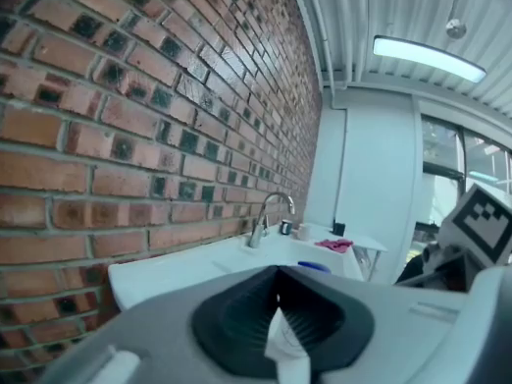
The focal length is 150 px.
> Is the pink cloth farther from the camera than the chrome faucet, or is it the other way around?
the pink cloth
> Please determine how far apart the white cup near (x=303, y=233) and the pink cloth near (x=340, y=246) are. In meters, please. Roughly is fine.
approx. 0.24 m
